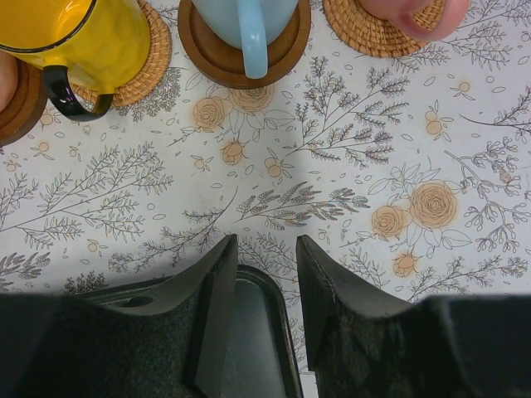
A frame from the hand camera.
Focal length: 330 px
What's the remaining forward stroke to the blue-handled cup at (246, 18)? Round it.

10cm

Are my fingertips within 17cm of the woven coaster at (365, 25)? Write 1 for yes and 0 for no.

0

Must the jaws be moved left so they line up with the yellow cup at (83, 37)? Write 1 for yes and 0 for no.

1

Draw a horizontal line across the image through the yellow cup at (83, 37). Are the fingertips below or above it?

Below

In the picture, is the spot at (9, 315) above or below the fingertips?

Below

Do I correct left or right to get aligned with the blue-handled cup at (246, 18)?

Left

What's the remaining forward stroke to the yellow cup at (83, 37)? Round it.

11cm

